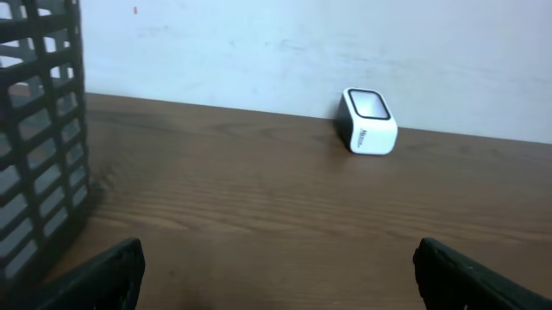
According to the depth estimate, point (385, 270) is 30.5 centimetres from the camera.
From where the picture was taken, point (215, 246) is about 29.9 centimetres away.
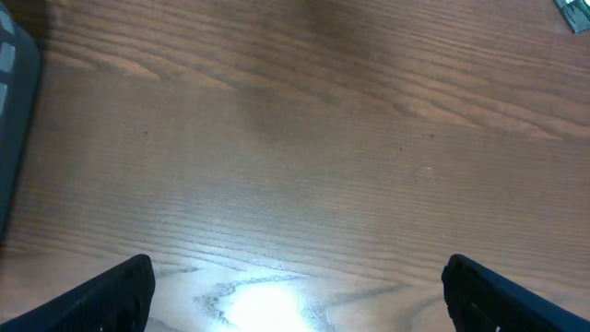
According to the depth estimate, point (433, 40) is 32.9 centimetres from the camera.
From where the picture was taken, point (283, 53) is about 31.0 centimetres away.
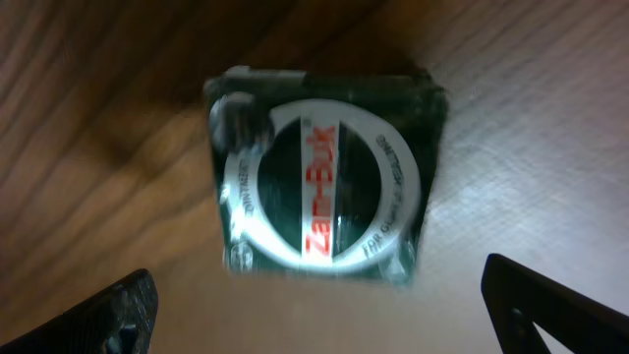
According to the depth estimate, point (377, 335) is 15.4 centimetres from the camera.
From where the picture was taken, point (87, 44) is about 10.6 centimetres away.
